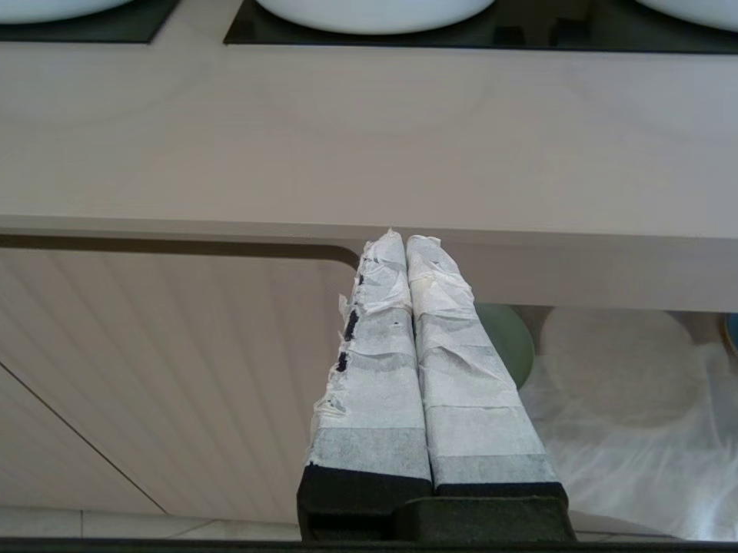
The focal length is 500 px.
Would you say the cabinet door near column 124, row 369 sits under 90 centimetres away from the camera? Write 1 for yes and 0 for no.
1
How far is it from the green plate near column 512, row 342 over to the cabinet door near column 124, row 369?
My estimate is 53.7 centimetres.
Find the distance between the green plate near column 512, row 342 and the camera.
About 76.8 centimetres.
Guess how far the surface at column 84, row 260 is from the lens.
It's 39.3 centimetres away.
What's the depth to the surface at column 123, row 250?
38.3 centimetres from the camera.
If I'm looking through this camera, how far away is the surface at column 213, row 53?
Roughly 51.7 centimetres from the viewpoint.
